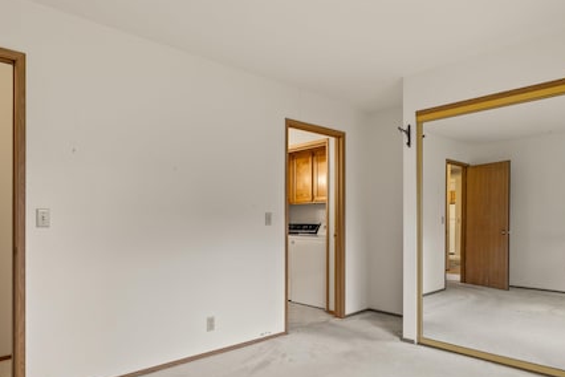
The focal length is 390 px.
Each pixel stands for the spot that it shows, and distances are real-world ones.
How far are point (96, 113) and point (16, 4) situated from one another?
28.6 inches

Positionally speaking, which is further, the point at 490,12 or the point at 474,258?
the point at 474,258

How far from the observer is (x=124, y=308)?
9.30ft

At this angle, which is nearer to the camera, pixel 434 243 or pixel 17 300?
pixel 17 300

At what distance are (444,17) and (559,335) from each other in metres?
2.48

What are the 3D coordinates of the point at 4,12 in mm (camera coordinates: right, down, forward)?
(-1637, -1032, 2522)

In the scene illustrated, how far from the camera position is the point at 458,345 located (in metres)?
3.22

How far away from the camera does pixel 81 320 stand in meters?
2.65

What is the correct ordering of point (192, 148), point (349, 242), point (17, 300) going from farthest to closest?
1. point (349, 242)
2. point (192, 148)
3. point (17, 300)

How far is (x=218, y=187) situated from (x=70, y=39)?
1445mm

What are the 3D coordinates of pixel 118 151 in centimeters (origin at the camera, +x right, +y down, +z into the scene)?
(-115, -25, 289)

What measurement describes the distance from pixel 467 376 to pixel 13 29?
374 cm

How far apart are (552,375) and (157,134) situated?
339cm

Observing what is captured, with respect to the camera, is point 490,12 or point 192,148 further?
point 192,148

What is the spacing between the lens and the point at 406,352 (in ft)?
10.6

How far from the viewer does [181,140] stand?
3205mm

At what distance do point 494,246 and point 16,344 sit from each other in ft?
12.0

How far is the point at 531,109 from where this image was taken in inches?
117

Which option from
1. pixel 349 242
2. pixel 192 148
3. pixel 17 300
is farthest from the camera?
pixel 349 242

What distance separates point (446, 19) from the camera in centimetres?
266

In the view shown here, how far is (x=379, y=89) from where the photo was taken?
160 inches

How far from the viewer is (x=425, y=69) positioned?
354 cm

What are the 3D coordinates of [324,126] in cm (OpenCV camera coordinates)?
(46, -66, 430)
